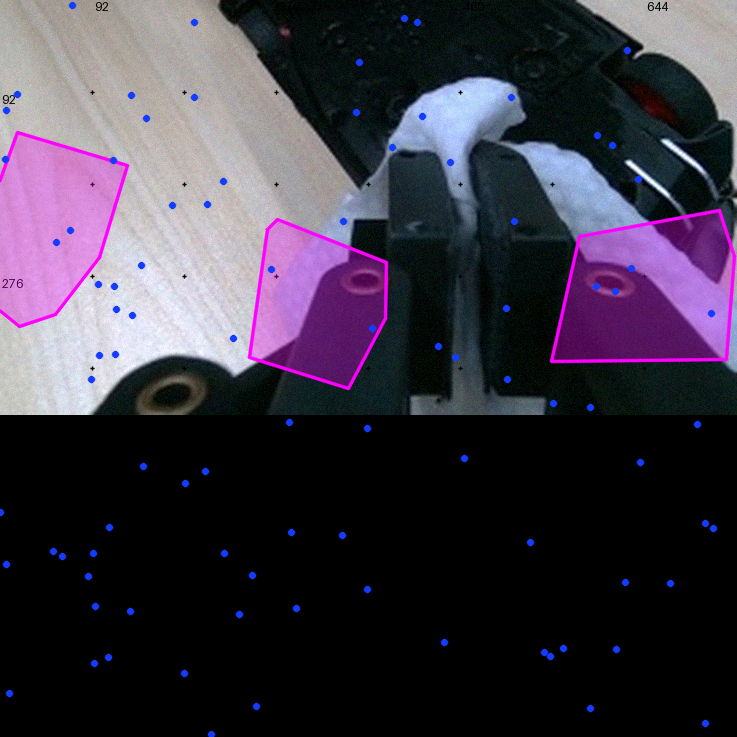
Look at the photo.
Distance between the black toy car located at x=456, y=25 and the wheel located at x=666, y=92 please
55 millimetres
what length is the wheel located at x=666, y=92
18 millimetres
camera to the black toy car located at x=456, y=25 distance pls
141 millimetres
